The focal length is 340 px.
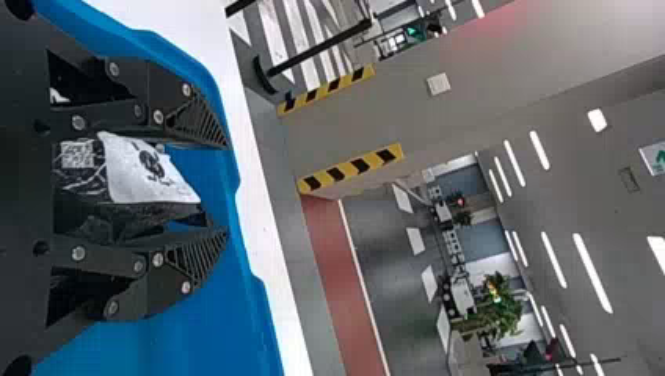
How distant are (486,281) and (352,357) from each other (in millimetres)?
8707

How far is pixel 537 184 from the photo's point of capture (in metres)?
6.81

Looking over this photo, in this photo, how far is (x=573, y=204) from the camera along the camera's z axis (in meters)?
5.22

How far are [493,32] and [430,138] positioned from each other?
2.567 ft

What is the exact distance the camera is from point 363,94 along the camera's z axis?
2.41 m

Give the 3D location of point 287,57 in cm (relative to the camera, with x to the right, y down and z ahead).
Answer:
(-49.4, -128.2, 336.2)

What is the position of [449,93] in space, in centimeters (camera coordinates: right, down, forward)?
(72.2, -60.5, 219.8)

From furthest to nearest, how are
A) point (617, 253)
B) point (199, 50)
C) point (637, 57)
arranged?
point (617, 253), point (637, 57), point (199, 50)

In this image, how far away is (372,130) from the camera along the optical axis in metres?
2.35

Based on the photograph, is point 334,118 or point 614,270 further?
point 614,270

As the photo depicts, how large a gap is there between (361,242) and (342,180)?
1412 millimetres

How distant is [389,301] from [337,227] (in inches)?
53.19

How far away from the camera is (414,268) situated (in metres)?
6.17

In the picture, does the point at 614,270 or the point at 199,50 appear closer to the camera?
the point at 199,50

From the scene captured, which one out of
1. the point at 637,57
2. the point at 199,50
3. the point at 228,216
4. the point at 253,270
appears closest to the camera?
the point at 228,216

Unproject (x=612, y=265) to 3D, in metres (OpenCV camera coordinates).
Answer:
(3.762, 1.086, 4.622)

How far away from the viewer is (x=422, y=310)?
5.55 m

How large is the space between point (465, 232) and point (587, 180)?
877.8 cm

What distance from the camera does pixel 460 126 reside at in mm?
2146

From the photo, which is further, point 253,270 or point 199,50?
point 199,50

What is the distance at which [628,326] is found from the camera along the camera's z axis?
16.017 feet

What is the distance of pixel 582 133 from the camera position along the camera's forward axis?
13.268 feet

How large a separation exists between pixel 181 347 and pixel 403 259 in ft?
18.13
